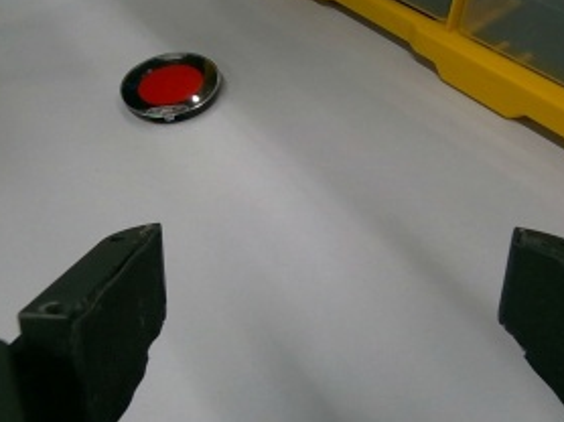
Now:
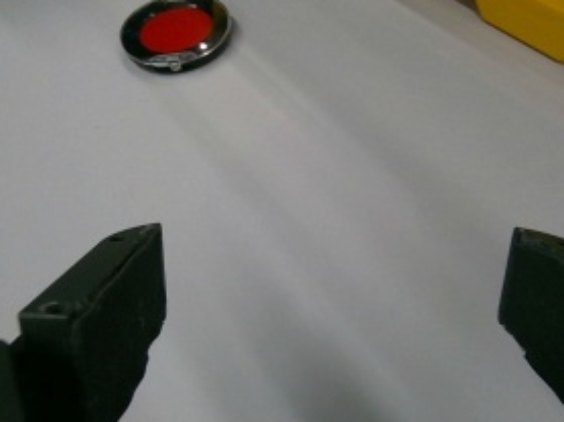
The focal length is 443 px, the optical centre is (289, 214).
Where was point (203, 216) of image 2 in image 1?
[192, 251]
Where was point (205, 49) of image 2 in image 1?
[197, 102]
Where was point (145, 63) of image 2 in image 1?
[142, 114]
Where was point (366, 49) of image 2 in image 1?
[339, 104]
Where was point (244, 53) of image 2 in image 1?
[231, 106]
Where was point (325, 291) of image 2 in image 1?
[298, 318]
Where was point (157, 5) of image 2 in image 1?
[154, 62]
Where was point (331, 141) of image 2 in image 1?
[307, 185]
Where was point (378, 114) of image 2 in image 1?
[348, 162]
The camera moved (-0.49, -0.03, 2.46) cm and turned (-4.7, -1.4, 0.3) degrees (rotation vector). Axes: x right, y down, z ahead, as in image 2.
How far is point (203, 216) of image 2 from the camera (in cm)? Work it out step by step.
Match in image 1: (192, 251)
Lens distortion: small
With the camera's turn undone = (192, 251) rotated by (4.7, 1.4, -0.3) degrees = (204, 215)
Disparity in x = 204 − 203 = 1 px, too small to triangulate
Depth by eye ≈ 18.9 cm
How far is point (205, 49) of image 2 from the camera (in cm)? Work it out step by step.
Match in image 1: (197, 102)
Lens distortion: small
With the camera's turn undone = (197, 102) rotated by (4.7, 1.4, -0.3) degrees = (205, 64)
Disparity in y = 64 − 49 = 15 px
Pixels from centre = 64 − 214 = -150 px
Depth = (focal length × move down − pixels from centre × move ahead) ÷ disparity = (443 × (-0.03) − (-150) × 2.46) ÷ 15 = (-13.29 − (-369)) ÷ 15 = 355.71 ÷ 15 = 23.7 cm
